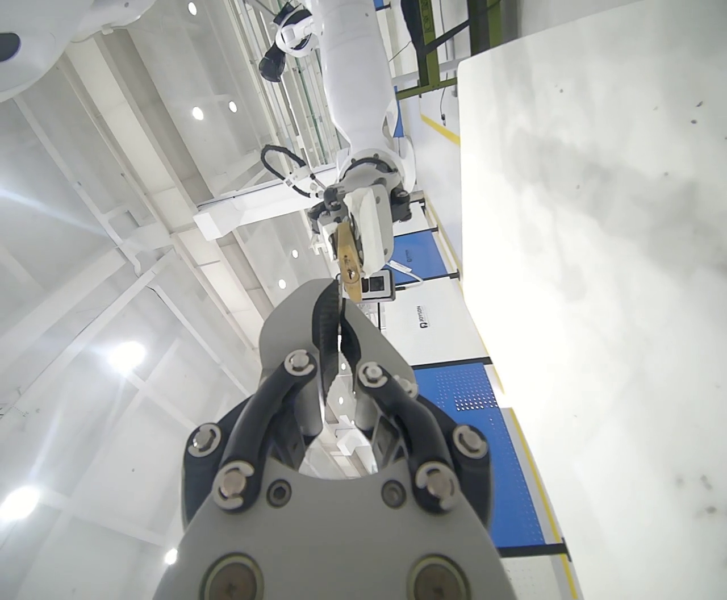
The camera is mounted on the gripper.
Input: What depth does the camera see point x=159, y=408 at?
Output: 2.64 metres
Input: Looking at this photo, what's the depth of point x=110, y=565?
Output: 1.91 metres
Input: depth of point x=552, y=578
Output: 1.40 metres
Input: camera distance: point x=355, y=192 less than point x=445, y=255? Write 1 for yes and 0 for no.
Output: 1
